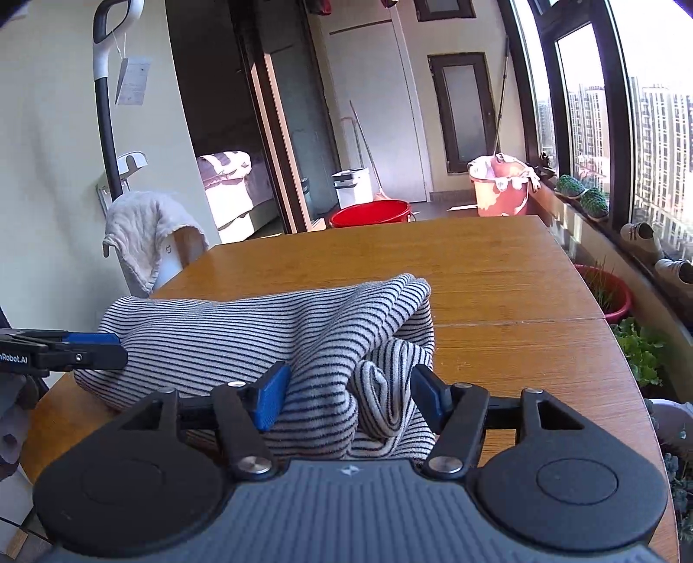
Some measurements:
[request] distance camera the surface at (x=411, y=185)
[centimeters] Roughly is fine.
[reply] 241
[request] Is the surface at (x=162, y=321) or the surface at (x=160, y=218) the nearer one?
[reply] surface at (x=162, y=321)
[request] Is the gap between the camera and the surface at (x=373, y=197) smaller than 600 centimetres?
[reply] yep
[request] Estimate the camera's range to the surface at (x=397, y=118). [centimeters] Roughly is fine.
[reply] 217
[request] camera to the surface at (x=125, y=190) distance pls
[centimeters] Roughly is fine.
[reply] 67
